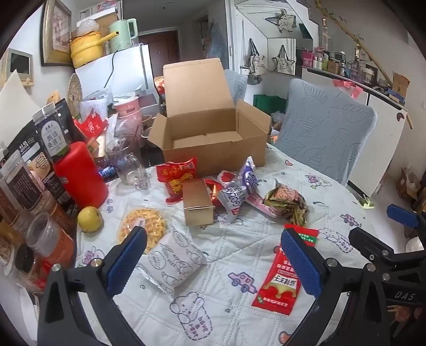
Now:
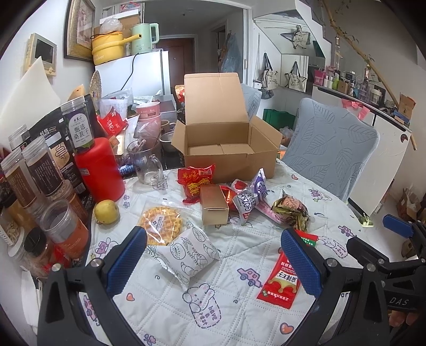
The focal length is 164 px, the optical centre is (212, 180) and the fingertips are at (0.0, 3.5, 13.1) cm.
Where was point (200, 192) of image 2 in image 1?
[183, 189]
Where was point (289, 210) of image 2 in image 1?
[283, 202]
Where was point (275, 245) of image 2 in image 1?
[270, 244]
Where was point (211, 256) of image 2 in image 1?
[196, 262]
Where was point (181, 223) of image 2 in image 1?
[164, 226]
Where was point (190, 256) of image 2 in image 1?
[171, 265]
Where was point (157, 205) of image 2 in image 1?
[138, 208]
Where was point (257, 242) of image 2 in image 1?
[248, 242]
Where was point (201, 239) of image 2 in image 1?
[183, 244]
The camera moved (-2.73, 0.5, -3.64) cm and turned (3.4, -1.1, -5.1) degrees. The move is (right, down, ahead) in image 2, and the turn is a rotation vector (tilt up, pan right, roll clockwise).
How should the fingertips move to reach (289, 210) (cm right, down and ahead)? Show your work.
Match in image 1: (283, 202)
Lens distortion: small
With the camera's turn undone = (283, 202) rotated by (-3.4, 1.1, 5.1) degrees = (285, 219)
Disparity in y = 219 - 210 = 9 px, too small to triangulate
Depth ≈ 27.7 cm
Right of the camera ≈ 14.3 cm
Down from the camera ≈ 5.6 cm
From the fingertips = (right, down, depth) - fingertips = (14.3, 5.6, 27.7) - (0.0, 3.5, 13.1) = (14.3, 2.1, 14.6) cm
Between the fingers? no
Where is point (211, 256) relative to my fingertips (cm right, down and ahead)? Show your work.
Match in image 1: (196, 262)
Lens distortion: too large to triangulate
Depth ≈ 23.7 cm
Right of the camera ≈ -0.2 cm
Down from the camera ≈ 12.0 cm
From the fingertips = (right, down, depth) - fingertips = (-0.2, 12.0, 23.7) - (0.0, 3.5, 13.1) = (-0.2, 8.5, 10.6) cm
Between the fingers? no
